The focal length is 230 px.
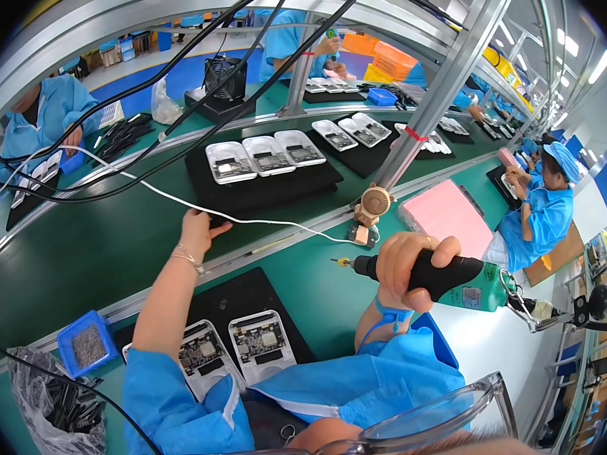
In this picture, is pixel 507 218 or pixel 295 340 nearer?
pixel 295 340

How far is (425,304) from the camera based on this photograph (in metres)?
0.168

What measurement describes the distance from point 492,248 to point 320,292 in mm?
1008

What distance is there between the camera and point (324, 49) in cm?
73.4

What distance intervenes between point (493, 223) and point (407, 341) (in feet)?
3.439

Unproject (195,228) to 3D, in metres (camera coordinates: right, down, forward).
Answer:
(-0.197, -0.001, 0.396)

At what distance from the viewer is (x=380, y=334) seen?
34.0 cm

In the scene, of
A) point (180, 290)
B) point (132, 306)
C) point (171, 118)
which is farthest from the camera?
point (171, 118)

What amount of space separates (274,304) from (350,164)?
0.473 metres

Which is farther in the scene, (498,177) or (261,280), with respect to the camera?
(498,177)

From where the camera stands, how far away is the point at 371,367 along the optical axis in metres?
0.251

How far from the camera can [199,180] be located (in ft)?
1.609

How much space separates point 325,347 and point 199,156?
511mm

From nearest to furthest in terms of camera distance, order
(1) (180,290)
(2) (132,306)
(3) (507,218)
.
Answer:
(1) (180,290)
(2) (132,306)
(3) (507,218)

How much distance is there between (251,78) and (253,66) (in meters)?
0.077

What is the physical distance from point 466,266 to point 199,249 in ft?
1.283

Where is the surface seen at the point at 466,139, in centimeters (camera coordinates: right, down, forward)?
(96.7, -53.9, 106.4)

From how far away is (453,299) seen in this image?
0.154m

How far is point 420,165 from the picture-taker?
2.587ft

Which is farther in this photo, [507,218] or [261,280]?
[507,218]

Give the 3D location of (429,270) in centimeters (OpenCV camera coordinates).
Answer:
(10.7, 3.5, 17.4)

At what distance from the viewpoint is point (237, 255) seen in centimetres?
47.4

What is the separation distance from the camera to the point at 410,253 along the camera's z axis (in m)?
0.184
